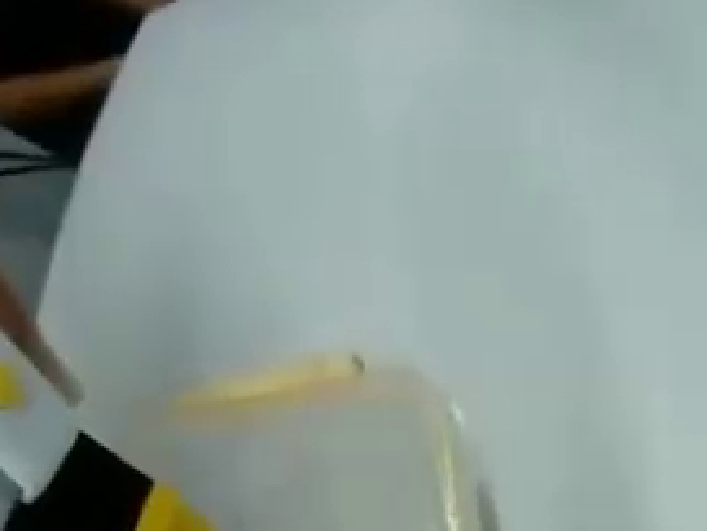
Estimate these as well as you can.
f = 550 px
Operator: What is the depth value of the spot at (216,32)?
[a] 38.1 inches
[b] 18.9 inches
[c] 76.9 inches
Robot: [b]
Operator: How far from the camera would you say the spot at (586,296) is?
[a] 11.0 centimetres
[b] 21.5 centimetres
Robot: [b]
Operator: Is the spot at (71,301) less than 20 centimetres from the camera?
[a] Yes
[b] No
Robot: [b]
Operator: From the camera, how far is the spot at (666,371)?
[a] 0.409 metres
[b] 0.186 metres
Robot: [b]
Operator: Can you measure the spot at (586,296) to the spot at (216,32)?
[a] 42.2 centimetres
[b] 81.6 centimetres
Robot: [a]
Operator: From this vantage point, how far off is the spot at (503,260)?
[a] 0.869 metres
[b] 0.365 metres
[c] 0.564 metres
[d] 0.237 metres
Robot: [d]
